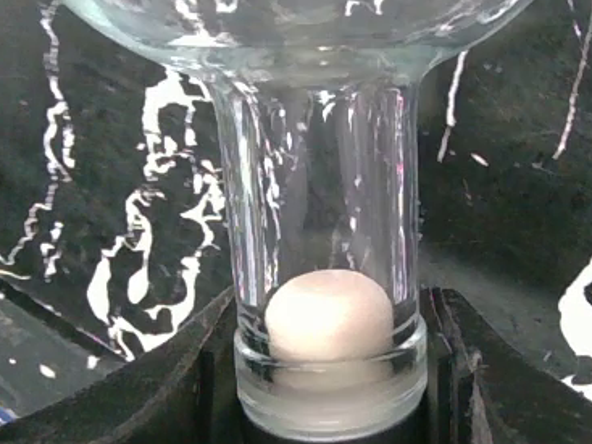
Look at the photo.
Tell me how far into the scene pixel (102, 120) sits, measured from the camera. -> 23.1 cm
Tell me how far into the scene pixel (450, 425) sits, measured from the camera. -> 8.9 cm
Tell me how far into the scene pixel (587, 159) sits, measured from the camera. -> 16.1 cm
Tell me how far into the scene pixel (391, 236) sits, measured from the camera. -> 11.9 cm
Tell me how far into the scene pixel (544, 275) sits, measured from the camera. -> 17.7 cm
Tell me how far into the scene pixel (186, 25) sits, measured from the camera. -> 10.3 cm
